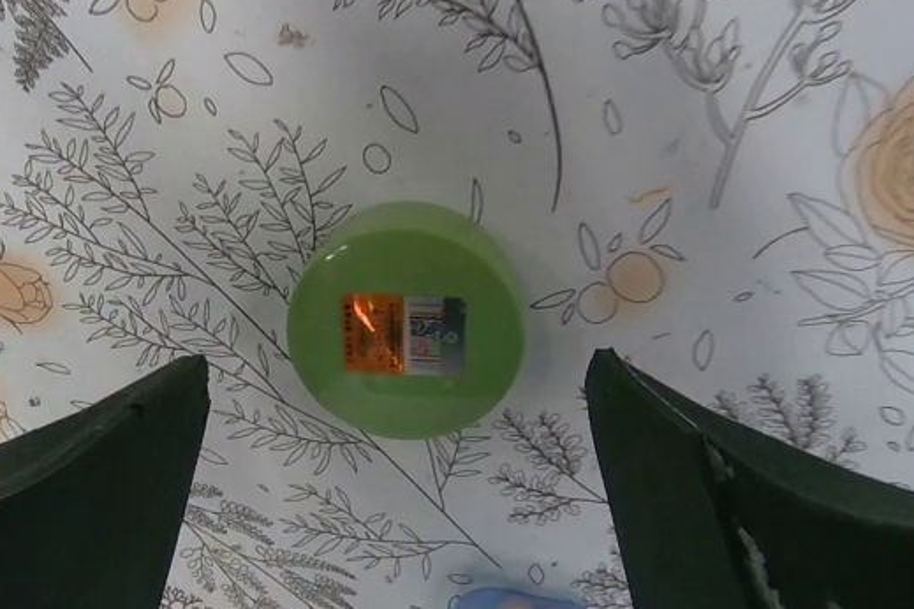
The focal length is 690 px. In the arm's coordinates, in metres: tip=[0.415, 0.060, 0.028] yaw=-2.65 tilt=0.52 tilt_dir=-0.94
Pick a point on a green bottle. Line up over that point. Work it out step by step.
Green bottle: at (405, 330)
Where the gripper would land: (397, 369)
Gap right in the picture ≈ 0.002 m
Gap up in the picture ≈ 0.012 m
Picture right, in the arm's axes = (cos(yaw), sin(yaw)) = (cos(-2.65), sin(-2.65)) = (-0.882, -0.472)
Picture up, in the arm's axes = (-sin(yaw), cos(yaw)) = (0.472, -0.882)
Move = gap right * picture right + gap up * picture up = 0.002 * (-0.882, -0.472) + 0.012 * (0.472, -0.882) = (0.004, -0.012) m
Goal = tip + move = (0.415, 0.060) + (0.004, -0.012) = (0.419, 0.048) m
Length of the move = sqrt(0.004^2 + (-0.012)^2) = 0.013 m
Lined up already (within 0.02 m)? 0.013 < 0.02, so yes
